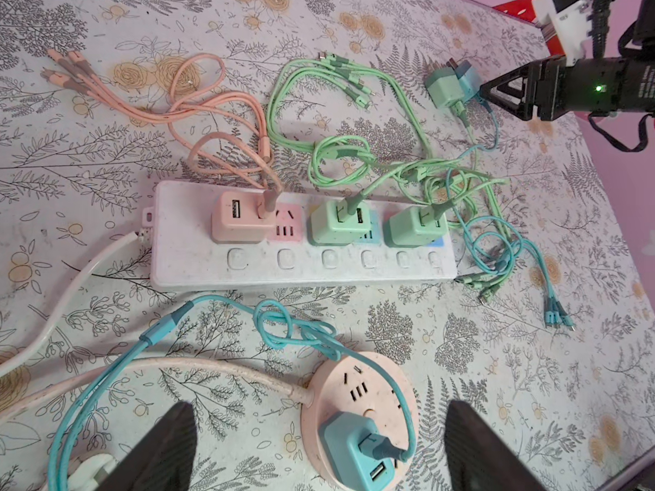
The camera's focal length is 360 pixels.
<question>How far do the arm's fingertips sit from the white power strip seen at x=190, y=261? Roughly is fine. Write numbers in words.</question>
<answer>two hundred two millimetres</answer>
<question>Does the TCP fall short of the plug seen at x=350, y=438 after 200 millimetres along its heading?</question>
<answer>no</answer>
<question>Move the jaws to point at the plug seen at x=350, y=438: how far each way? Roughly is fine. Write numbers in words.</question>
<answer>right by twenty millimetres, then down by one hundred forty-two millimetres</answer>
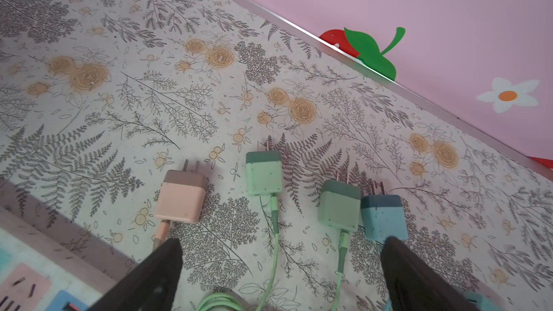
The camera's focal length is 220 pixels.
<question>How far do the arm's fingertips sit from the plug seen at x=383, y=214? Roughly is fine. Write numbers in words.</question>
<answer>one hundred eighty-nine millimetres</answer>
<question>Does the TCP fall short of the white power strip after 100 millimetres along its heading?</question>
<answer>no</answer>
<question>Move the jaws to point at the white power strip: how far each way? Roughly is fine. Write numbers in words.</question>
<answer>left by two hundred eleven millimetres, then down by eighty-nine millimetres</answer>
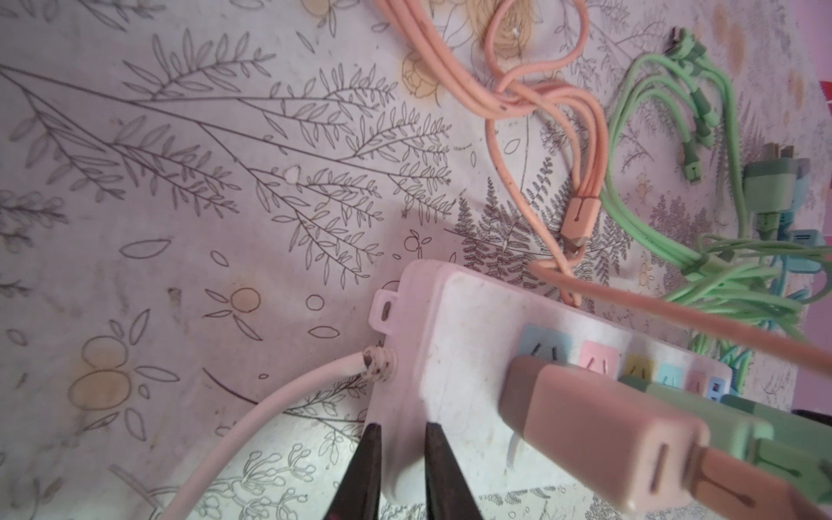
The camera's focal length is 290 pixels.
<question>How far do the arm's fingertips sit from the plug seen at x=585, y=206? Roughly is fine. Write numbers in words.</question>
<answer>one hundred forty-six millimetres</answer>
